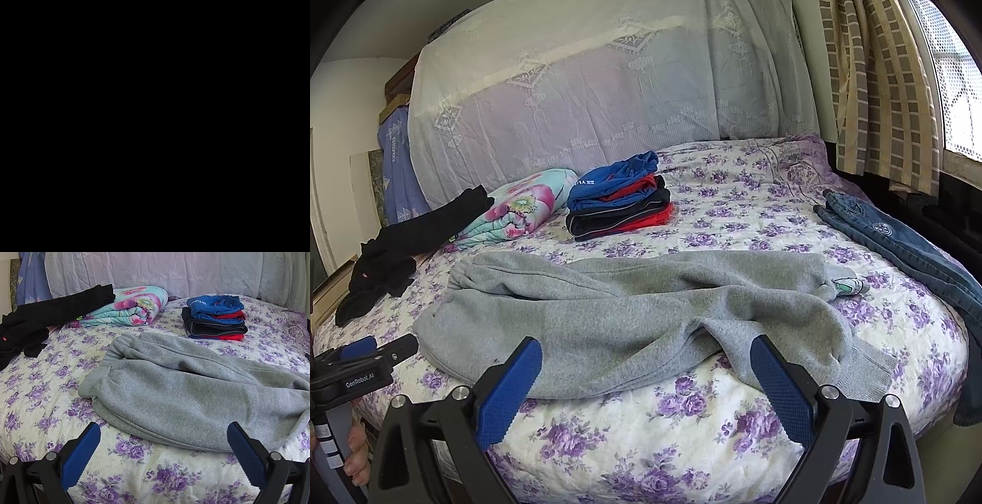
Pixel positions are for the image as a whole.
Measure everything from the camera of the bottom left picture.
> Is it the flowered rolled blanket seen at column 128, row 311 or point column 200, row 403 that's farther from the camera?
I'd go with the flowered rolled blanket seen at column 128, row 311.
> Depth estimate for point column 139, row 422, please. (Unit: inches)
Roughly 7.9 in.
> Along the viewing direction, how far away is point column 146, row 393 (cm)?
About 26.1 cm from the camera.
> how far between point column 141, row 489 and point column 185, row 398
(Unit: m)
They're about 0.168 m apart.
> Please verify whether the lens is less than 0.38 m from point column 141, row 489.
Yep
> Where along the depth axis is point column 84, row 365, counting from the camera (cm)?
37.3 cm or so.
